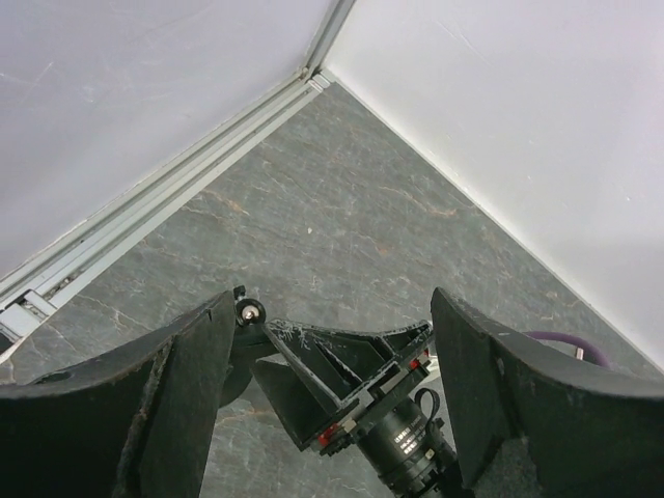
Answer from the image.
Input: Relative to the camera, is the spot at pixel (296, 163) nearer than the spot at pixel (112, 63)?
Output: no
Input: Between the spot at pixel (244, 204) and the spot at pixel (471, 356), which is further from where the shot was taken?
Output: the spot at pixel (244, 204)
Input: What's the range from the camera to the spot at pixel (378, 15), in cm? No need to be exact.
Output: 71 centimetres
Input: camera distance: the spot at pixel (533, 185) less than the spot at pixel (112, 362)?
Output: no
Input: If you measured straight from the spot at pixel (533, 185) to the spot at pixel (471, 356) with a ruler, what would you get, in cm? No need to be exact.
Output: 77 centimetres
